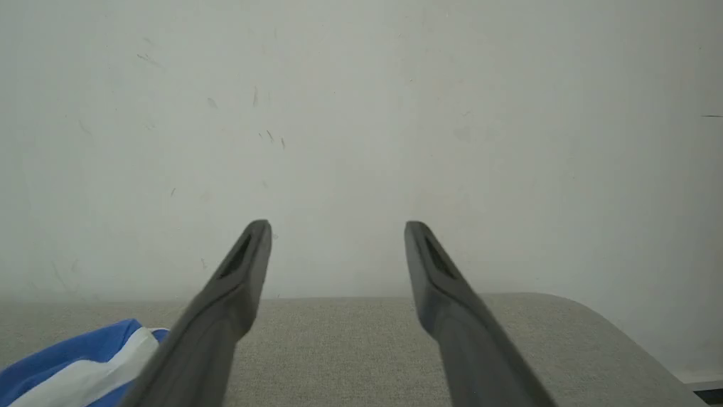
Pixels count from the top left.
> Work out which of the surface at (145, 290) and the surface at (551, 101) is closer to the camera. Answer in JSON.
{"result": "surface at (551, 101)"}
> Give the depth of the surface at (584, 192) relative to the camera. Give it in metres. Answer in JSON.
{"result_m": 0.555}
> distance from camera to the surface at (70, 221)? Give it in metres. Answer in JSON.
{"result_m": 0.532}
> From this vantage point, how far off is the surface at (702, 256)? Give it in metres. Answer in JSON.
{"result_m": 0.602}
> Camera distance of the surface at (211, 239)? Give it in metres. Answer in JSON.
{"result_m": 0.556}
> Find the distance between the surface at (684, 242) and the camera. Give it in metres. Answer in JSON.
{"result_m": 0.592}
